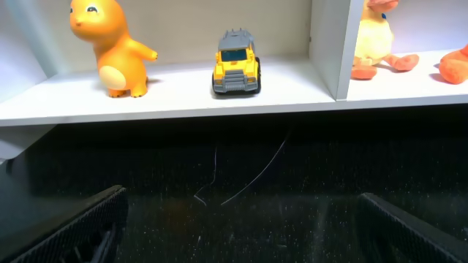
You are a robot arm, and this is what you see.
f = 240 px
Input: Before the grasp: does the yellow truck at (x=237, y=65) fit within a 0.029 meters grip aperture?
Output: no
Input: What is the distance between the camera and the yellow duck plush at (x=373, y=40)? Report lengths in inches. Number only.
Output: 13.1
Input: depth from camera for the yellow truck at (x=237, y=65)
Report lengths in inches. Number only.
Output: 11.6
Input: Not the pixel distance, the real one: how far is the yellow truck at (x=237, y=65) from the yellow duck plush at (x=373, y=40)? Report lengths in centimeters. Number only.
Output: 20.4
